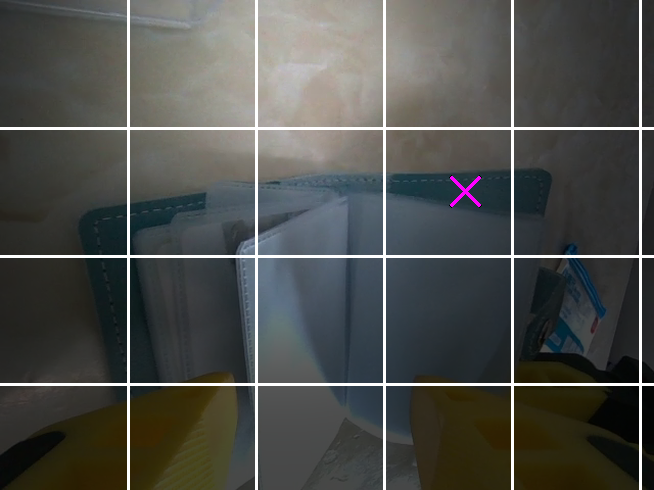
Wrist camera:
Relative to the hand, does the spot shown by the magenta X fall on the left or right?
right
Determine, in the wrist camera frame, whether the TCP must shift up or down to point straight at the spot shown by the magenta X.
up
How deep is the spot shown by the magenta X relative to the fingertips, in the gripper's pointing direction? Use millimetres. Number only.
120
